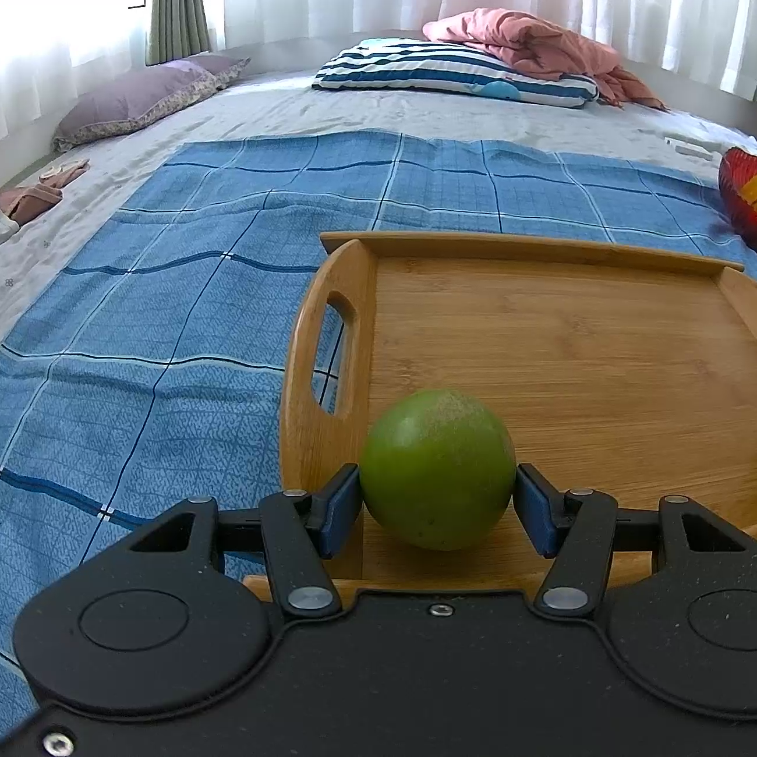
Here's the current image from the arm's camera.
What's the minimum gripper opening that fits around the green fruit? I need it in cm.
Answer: ~5.0 centimetres
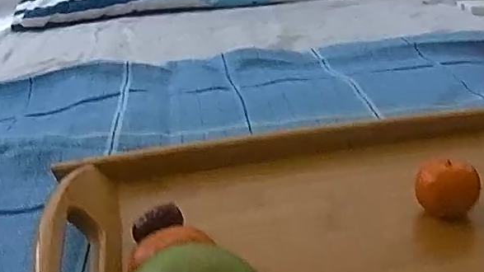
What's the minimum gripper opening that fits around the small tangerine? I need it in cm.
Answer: ~3.7 centimetres
